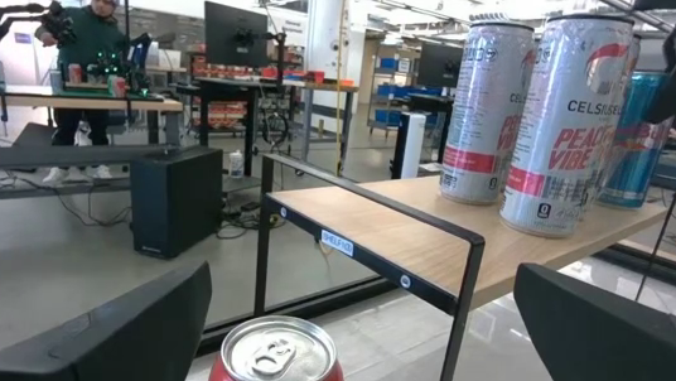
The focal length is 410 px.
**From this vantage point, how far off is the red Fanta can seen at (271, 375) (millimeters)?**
173

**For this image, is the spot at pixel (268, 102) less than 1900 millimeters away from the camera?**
No

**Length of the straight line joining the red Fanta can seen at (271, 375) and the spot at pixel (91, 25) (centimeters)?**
283.1

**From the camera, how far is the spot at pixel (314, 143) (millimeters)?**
5200

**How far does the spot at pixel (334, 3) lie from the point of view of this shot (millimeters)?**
5032

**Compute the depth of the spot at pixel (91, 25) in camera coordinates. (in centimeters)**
238.6

